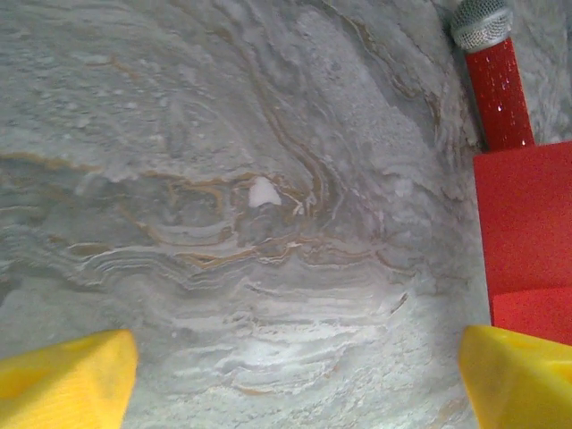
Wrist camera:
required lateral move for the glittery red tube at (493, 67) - right
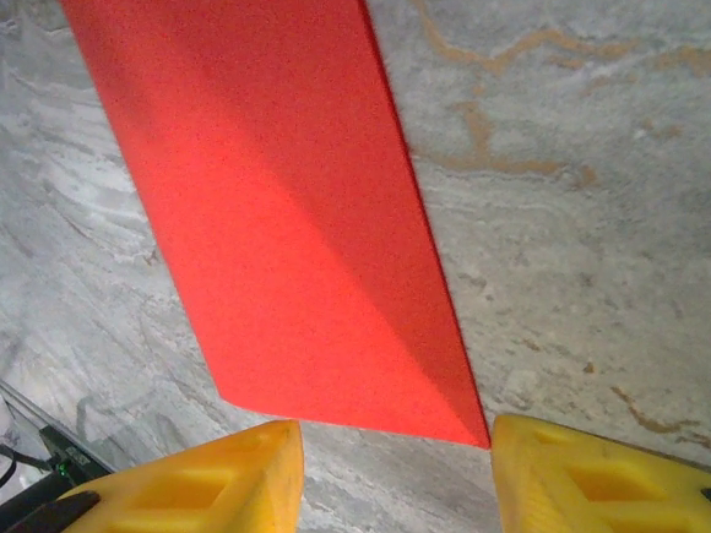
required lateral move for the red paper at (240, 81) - left
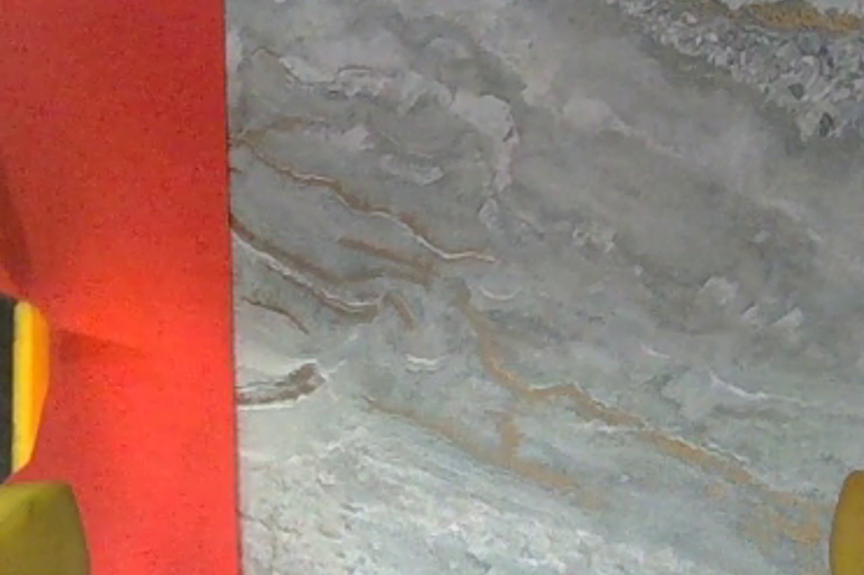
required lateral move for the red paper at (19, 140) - left
